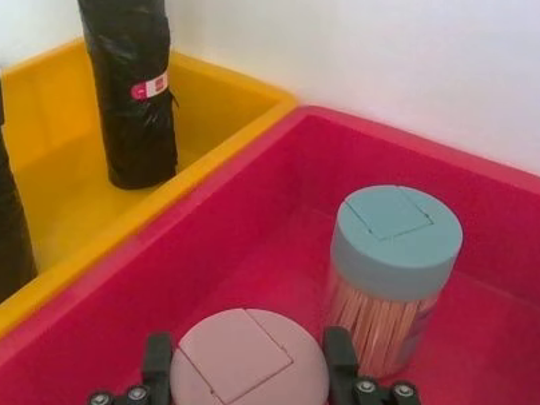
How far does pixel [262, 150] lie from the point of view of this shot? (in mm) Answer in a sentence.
Pixel [262, 150] appears at a camera distance of 275 mm.
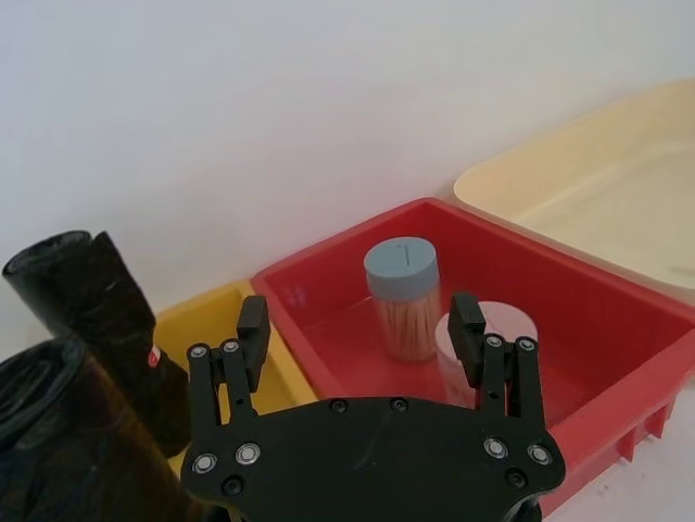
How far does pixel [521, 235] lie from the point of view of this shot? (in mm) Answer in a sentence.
Pixel [521, 235] appears at a camera distance of 299 mm.
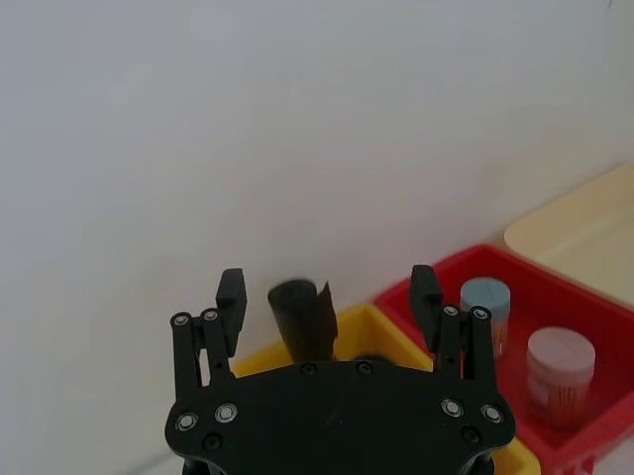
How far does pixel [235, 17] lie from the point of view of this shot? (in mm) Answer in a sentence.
Pixel [235, 17] appears at a camera distance of 312 mm.
